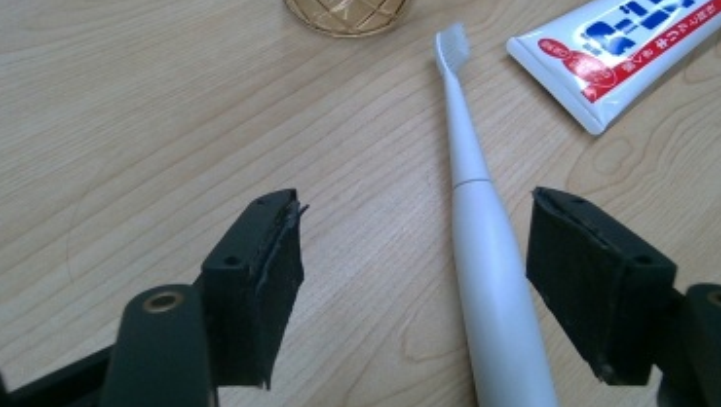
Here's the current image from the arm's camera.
pixel (347, 398) depth = 15.0 cm.
deeper of pixel (345, 372) and pixel (568, 152) = Pixel (568, 152).
pixel (219, 215) camera distance = 17.6 cm.
